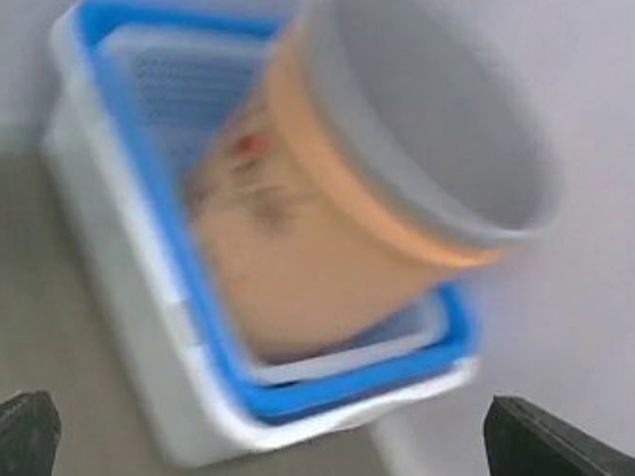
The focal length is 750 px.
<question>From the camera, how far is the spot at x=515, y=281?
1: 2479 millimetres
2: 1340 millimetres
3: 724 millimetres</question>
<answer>3</answer>
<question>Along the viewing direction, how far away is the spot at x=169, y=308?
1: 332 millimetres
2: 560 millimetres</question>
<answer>2</answer>
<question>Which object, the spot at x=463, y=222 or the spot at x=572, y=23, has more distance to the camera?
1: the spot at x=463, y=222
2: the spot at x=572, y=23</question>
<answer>2</answer>
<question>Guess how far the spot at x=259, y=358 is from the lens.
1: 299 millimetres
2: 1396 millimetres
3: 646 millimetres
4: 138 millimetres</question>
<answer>3</answer>
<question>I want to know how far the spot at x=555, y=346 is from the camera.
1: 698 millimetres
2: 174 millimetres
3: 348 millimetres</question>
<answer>1</answer>
